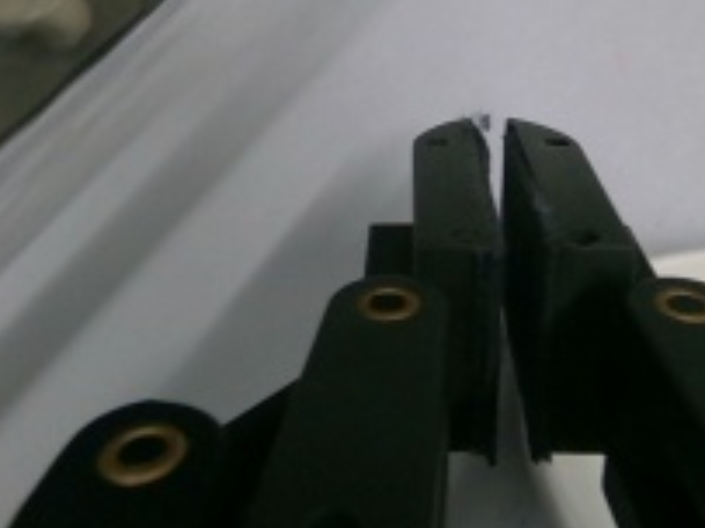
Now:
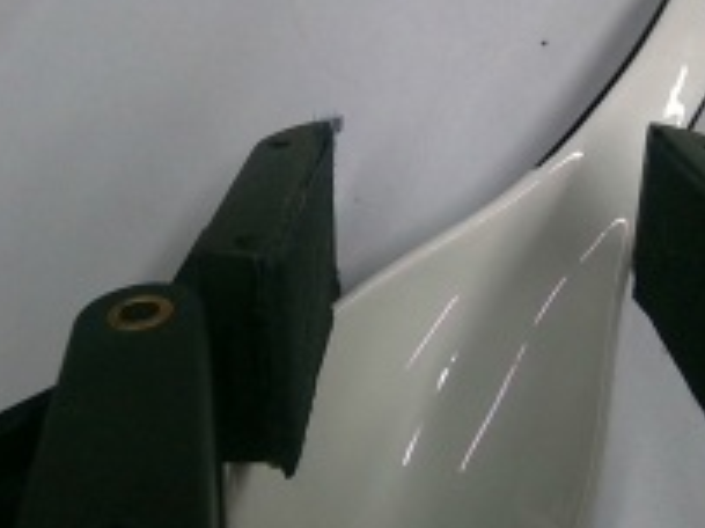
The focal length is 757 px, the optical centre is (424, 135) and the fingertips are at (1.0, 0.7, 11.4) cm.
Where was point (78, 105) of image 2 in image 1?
[428, 88]
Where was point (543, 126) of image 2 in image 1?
out of view
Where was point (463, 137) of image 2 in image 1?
out of view
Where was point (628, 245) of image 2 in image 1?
out of view
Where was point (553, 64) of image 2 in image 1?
out of view
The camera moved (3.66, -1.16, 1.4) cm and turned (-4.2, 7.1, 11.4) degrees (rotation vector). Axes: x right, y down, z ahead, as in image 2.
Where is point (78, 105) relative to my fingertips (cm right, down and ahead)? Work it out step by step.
Same point in image 1: (428, 88)
Lens distortion: small
Without the rotation = (428, 88) rotated by (4.2, -7.1, -11.4) degrees = (319, 41)
Parallax in x = 319 − 78 = 241 px
Pixels from centre = 319 − 424 = -105 px
Depth = (focal length × move right − pixels from centre × move ahead) / parallax = (757 × 3.66 − (-105) × 1.4) / 241 = (2770.62 − (-147)) / 241 = 2917.62 / 241 = 12.1 cm
Right of the camera = (x − centre x) × depth / focal length = (78 − 424) × 12.1 / 757 = -5.5 cm
Down from the camera = (y − centre y) × depth / focal length = (105 − 135) × 12.1 / 757 = -0.5 cm
Offset = (right, down, depth) − fingertips = (-5.5, -0.5, 12.1) − (1.0, 0.7, 11.4) = (-6.5, -1.2, 0.7) cm
Between the fingers? no
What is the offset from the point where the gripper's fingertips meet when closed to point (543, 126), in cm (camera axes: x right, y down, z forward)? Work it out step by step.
Same point in image 1: out of view, so can't triangulate
Depth ≈ 13.2 cm
Right of the camera = (x − centre x) × depth / focal length = (543 − 424) × 13.2 / 757 = 2.1 cm
Down from the camera = (y − centre y) × depth / focal length = (126 − 135) × 13.2 / 757 = -0.2 cm
Offset = (right, down, depth) − fingertips = (2.1, -0.2, 13.2) − (1.0, 0.7, 11.4) = (1.1, -0.9, 1.8) cm
Between the fingers? no
